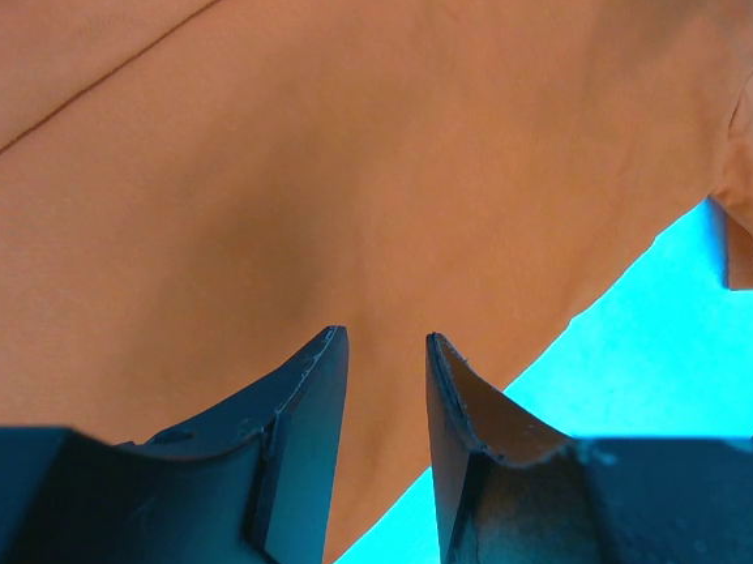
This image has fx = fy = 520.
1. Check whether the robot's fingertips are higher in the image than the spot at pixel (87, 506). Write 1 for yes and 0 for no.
1
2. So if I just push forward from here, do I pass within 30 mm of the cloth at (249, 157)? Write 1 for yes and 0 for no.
0
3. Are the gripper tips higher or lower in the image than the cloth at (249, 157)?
lower
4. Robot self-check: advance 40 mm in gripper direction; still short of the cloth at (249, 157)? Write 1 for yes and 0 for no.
1
